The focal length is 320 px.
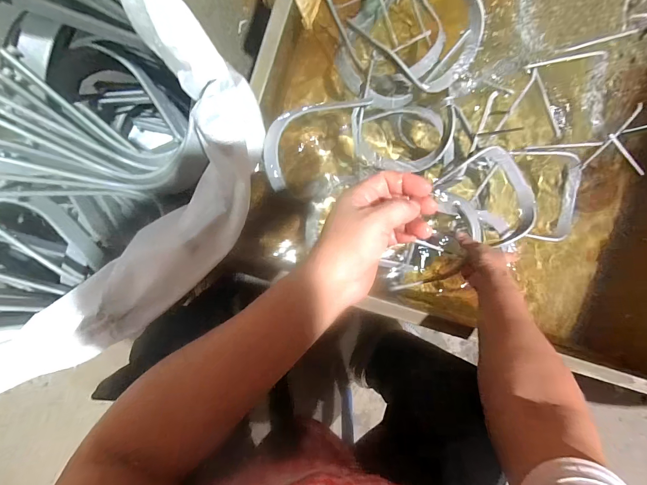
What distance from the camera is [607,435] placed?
3.078 ft

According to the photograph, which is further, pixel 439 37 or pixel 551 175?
pixel 551 175

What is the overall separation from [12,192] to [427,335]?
76.9 centimetres

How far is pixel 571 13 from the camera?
0.54 metres

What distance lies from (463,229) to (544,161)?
0.25 m

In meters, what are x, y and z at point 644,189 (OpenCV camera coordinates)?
(0.626, -0.104, 0.617)

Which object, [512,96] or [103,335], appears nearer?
[103,335]

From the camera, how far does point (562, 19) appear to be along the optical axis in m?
0.54

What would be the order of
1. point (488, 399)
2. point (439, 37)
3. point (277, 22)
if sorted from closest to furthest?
point (488, 399) < point (277, 22) < point (439, 37)

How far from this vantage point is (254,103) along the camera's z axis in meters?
0.35

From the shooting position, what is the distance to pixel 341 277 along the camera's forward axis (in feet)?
0.73

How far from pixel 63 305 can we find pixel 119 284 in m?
0.07

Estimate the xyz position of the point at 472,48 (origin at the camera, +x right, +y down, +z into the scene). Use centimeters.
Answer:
(25.2, -32.8, 53.5)

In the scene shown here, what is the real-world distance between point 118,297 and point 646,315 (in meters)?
0.85

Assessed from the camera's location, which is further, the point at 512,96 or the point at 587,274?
the point at 587,274

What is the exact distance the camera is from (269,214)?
0.53 meters

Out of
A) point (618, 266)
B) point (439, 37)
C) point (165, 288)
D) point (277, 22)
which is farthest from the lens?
point (618, 266)

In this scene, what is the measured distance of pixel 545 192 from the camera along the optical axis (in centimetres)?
66.1

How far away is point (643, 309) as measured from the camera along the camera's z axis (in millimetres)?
601

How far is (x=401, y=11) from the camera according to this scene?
2.005ft

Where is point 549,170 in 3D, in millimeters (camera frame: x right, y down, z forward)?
(461, -147, 643)

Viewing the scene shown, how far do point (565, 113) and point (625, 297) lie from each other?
0.39m

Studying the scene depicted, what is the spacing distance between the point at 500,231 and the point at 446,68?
30.5cm
